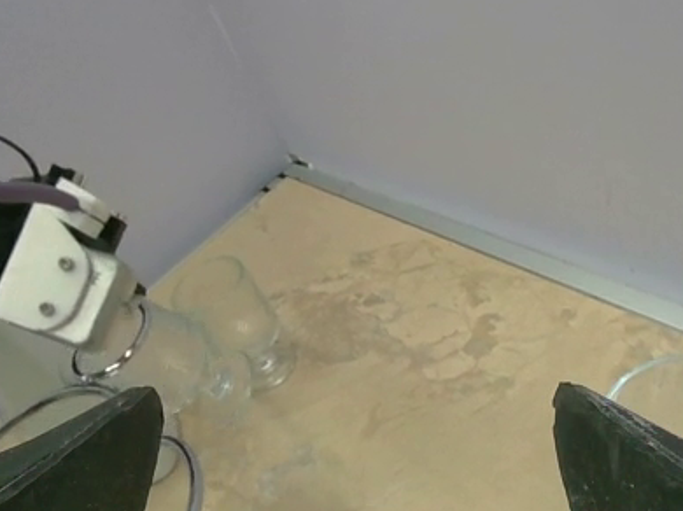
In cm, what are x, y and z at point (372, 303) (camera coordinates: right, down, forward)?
(2.9, 4.6, 64.7)

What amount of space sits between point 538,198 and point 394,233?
0.548 ft

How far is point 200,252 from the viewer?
83.1 centimetres

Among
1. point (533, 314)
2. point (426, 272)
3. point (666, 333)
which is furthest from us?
point (426, 272)

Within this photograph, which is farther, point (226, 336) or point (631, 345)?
point (226, 336)

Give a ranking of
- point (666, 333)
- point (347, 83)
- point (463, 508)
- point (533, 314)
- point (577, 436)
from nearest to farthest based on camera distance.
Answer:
1. point (577, 436)
2. point (463, 508)
3. point (666, 333)
4. point (533, 314)
5. point (347, 83)

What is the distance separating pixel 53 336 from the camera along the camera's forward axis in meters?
0.28

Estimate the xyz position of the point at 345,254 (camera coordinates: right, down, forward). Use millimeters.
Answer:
(5, 0, 717)

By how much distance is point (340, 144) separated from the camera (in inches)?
31.67

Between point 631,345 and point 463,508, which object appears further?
point 631,345

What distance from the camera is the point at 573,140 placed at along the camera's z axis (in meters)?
0.52

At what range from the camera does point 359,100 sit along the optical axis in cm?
71.1

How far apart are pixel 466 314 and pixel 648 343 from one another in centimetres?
15.2

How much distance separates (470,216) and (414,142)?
0.09 m

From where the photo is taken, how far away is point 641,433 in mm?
105

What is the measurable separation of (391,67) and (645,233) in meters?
0.27

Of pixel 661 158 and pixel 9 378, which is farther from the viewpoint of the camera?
pixel 9 378

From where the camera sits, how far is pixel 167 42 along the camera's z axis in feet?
2.64

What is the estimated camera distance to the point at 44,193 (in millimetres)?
280

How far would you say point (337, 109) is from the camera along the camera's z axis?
0.76 m

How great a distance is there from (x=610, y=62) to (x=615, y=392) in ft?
0.73

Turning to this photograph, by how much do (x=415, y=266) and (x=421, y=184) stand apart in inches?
4.23

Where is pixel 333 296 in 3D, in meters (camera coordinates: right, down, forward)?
(-0.007, 0.041, 0.677)
